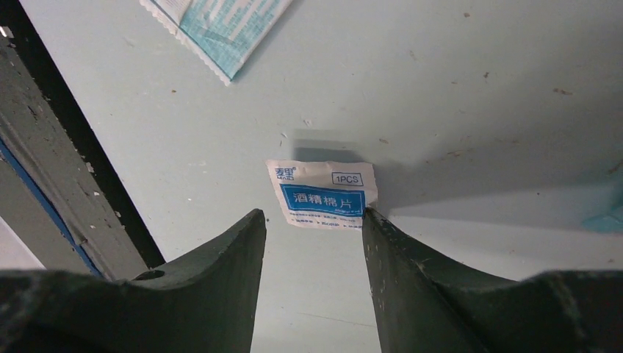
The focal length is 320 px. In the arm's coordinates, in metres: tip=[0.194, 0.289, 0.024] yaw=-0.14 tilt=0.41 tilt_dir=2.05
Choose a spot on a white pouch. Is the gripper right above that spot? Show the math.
White pouch: pixel (325, 190)
Where the gripper would land: (316, 205)
Error right in the picture ≈ 0.005 m
Error up in the picture ≈ 0.010 m
Picture right, in the arm's axes = (cos(yaw), sin(yaw)) = (cos(-0.14), sin(-0.14)) = (0.990, -0.140)
Picture up, in the arm's axes = (-sin(yaw), cos(yaw)) = (0.140, 0.990)
Move = error right × picture right + error up × picture up = 0.005 × (0.990, -0.140) + 0.010 × (0.140, 0.990) = (0.006, 0.009) m
Target = tip + move = (0.194, 0.289) + (0.006, 0.009) = (0.200, 0.298) m
Distance to move = √(0.006² + 0.009²) = 0.011 m
Lined up (within 0.02 m)? 0.011 < 0.02, so yes
